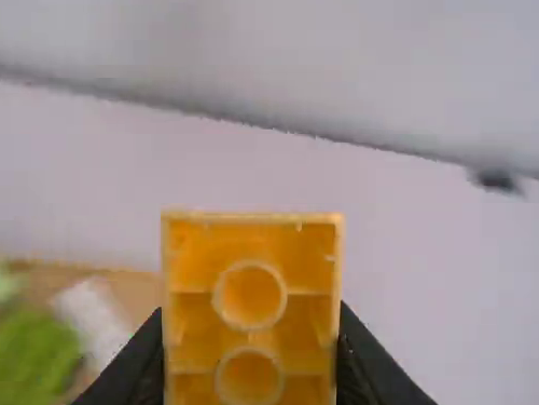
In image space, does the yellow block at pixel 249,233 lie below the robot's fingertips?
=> No.
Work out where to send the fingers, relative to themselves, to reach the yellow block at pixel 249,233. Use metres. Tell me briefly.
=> I'd say 0.000 m to the left, 0.031 m up and 0.010 m back.
